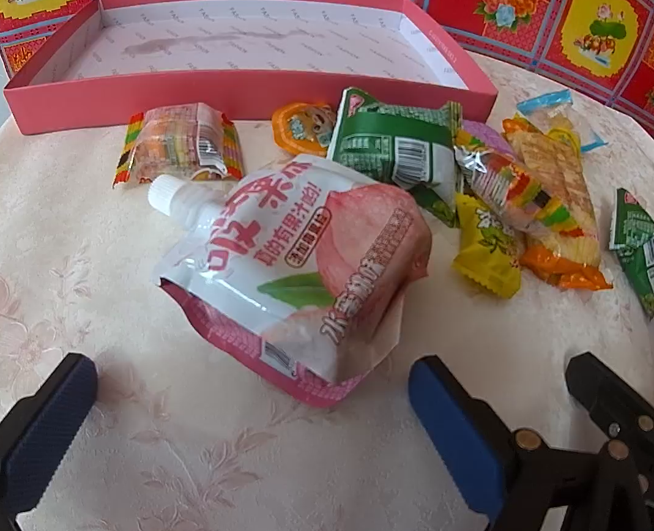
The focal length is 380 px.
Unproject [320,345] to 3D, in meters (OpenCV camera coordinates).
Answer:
(-0.001, 0.019, 0.087)

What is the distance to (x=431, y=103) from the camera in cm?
18.1

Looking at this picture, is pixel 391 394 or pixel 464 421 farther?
pixel 391 394

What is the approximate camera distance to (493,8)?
27.2 cm

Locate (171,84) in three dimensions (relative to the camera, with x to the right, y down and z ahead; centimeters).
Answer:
(-7.0, -8.6, 15.1)

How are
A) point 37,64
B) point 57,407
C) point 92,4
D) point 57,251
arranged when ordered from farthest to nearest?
point 92,4 → point 37,64 → point 57,251 → point 57,407

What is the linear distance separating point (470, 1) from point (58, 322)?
0.39m

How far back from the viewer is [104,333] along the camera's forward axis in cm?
10.8

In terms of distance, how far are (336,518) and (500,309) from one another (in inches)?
3.90

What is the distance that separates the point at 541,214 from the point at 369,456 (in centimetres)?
11.0

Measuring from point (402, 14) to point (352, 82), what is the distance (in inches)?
7.33

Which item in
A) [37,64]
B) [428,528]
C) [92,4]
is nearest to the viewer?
[428,528]

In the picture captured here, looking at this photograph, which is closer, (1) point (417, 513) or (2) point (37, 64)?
(1) point (417, 513)

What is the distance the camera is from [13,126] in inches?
6.18

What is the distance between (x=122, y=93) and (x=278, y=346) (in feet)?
0.48

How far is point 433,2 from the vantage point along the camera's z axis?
0.897 ft

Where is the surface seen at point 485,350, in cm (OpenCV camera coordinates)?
(6.1, 3.2, 13.0)

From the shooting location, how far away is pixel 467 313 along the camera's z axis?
138 mm

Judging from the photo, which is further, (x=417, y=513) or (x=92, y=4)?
(x=92, y=4)

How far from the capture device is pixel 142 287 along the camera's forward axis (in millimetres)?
120

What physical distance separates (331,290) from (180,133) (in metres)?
0.10

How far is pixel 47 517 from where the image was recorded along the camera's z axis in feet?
0.23

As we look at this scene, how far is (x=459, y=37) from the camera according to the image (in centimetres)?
30.3
